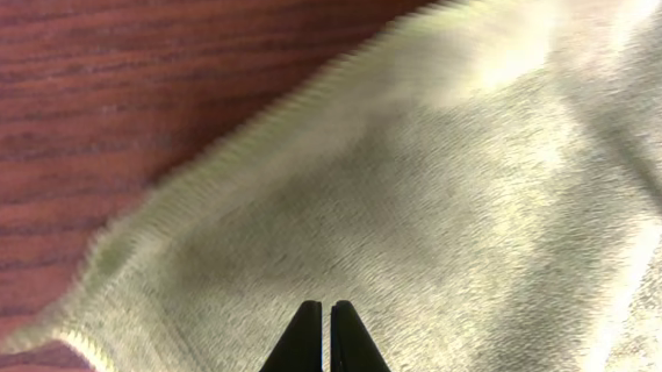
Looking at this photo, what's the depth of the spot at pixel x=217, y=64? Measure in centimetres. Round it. It's roughly 12 centimetres from the lens.
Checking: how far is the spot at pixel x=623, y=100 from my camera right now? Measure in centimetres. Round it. Looks like 13 centimetres.
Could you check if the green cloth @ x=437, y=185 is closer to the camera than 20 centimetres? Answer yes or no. yes
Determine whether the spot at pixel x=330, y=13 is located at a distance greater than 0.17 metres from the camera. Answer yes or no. no
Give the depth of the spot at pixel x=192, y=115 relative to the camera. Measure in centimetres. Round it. That's 11 centimetres.
